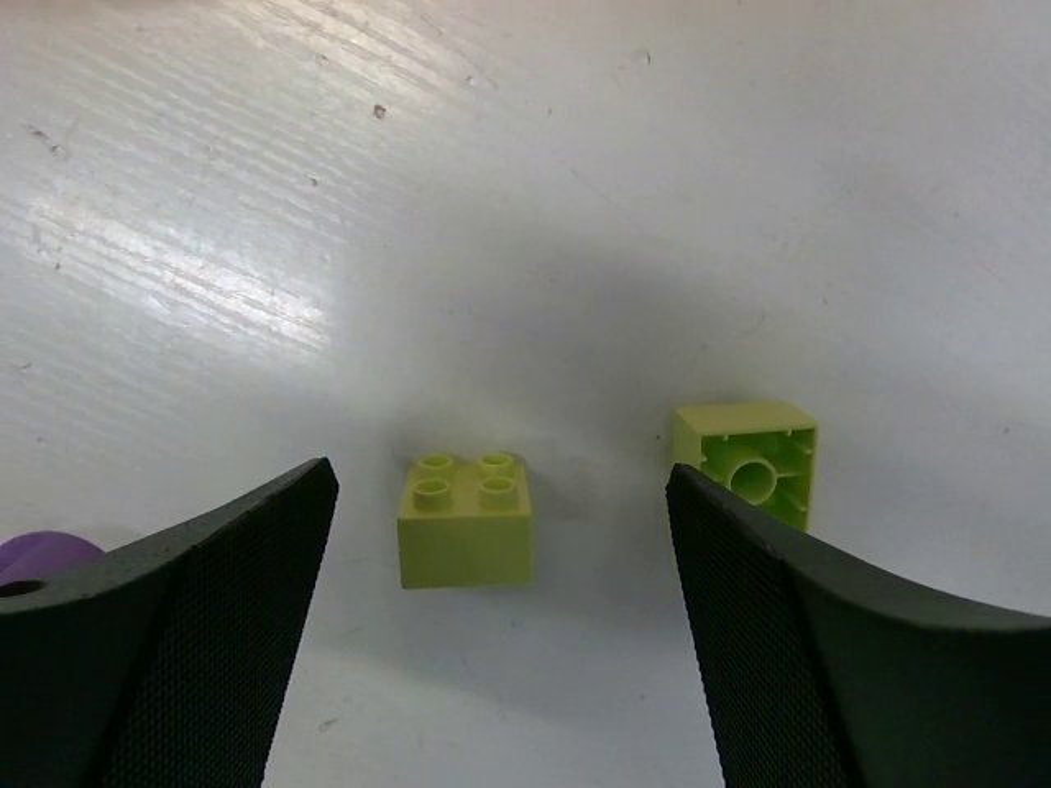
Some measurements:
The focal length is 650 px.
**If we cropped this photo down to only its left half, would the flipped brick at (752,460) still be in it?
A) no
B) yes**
A)

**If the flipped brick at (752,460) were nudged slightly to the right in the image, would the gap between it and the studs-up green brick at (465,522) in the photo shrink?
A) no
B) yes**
A)

